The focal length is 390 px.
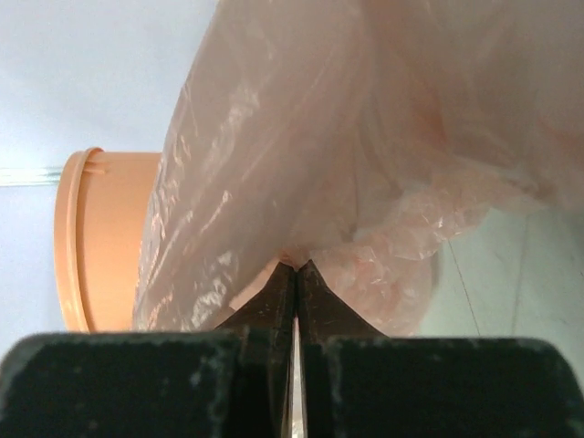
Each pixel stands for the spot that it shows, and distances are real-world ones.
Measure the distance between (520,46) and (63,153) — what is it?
83.3cm

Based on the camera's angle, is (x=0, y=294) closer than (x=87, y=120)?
No

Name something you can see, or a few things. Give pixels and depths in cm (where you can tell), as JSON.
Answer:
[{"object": "bag", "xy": [346, 137]}, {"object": "bin", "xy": [95, 237], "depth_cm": 36.6}]

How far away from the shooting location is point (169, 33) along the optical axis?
533 mm

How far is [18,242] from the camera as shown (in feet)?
2.581

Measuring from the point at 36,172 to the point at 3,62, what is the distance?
31.4 cm

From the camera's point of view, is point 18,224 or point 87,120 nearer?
point 87,120

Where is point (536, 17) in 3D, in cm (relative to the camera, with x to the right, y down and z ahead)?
(8.2, -6.8, 13.0)

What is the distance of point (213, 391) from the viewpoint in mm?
32

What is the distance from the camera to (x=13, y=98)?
0.612 meters

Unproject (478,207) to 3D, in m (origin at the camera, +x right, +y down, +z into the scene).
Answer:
(0.077, -0.005, 0.161)

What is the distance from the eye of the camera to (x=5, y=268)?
77.2 centimetres

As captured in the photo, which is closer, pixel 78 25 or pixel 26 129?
pixel 78 25

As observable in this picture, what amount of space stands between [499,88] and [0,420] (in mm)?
162

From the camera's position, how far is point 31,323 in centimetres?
76.0

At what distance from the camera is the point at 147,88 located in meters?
0.632

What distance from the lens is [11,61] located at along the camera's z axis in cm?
54.6

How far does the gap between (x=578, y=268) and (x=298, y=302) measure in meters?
0.093
